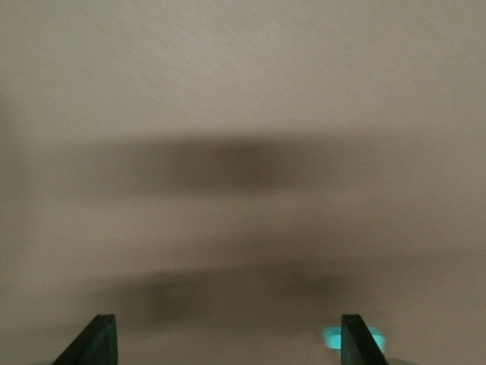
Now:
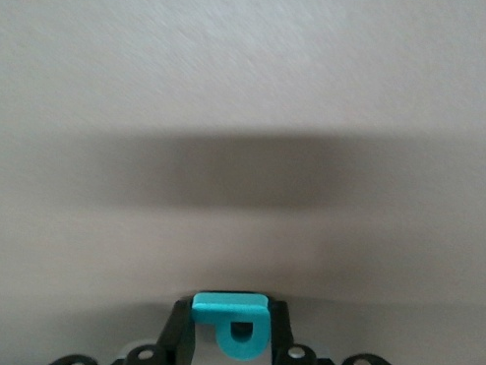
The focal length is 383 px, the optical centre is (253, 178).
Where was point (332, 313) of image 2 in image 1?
[402, 319]
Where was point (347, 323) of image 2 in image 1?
[413, 325]
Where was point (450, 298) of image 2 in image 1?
[484, 299]
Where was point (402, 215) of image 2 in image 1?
[448, 245]
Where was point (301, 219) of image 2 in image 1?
[378, 256]
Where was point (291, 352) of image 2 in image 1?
on the gripper
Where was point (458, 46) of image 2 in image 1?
[479, 128]
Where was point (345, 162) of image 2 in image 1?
[407, 213]
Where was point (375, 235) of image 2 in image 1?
[430, 261]
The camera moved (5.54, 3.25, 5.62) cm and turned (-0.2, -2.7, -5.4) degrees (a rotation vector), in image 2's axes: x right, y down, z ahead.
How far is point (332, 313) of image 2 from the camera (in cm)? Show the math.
Match in image 1: (402, 319)
Lens distortion: small
Corrected for the turn = (402, 319) rotated by (0.2, 2.7, 5.4) degrees = (409, 335)
Disparity in x = 409 - 332 = 77 px
Pixels from centre = 409 - 253 = 156 px
Depth = (focal length × move right - pixels from centre × move ahead) / disparity = (383 × 5.54 - 156 × 5.62) / 77 = (2121.82 - 876.72) / 77 = 1245.1 / 77 = 16.2 cm
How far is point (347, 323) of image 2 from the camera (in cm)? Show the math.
Match in image 1: (413, 325)
Lens distortion: small
Corrected for the turn = (413, 325) rotated by (0.2, 2.7, 5.4) degrees = (419, 342)
Disparity in x = 419 - 347 = 72 px
Pixels from centre = 419 - 253 = 166 px
Depth = (focal length × move right - pixels from centre × move ahead) / disparity = (383 × 5.54 - 166 × 5.62) / 72 = (2121.82 - 932.92) / 72 = 1188.9 / 72 = 16.5 cm
